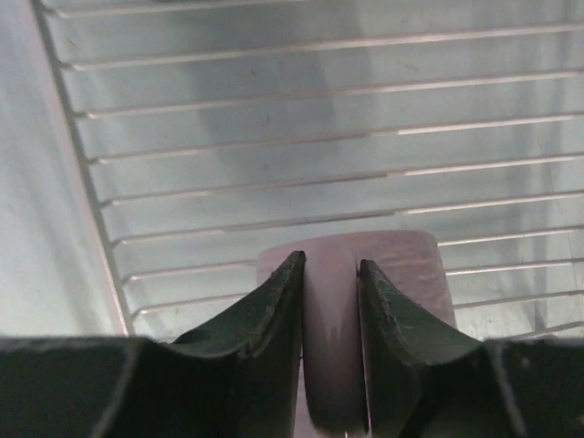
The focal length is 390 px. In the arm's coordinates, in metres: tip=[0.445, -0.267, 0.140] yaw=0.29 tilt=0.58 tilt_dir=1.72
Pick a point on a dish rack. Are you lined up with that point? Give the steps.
Dish rack: pixel (271, 122)
Going straight down, the gripper lands at: (330, 267)
Error right in the image ≈ -0.027 m
Error up in the image ≈ 0.046 m
Image right, in the arm's axes = (cos(yaw), sin(yaw)) = (cos(0.29), sin(0.29)) = (0.958, 0.286)
Image up, in the arm's axes = (-sin(yaw), cos(yaw)) = (-0.286, 0.958)
Move = error right * image right + error up * image up = -0.027 * (0.958, 0.286) + 0.046 * (-0.286, 0.958) = (-0.039, 0.036) m
New position = tip + move = (0.445, -0.267) + (-0.039, 0.036) = (0.406, -0.231) m
Distance to move = sqrt((-0.039)^2 + 0.036^2) = 0.053 m
Lined up (within 0.02 m)? 0.053 >= 0.02, so no
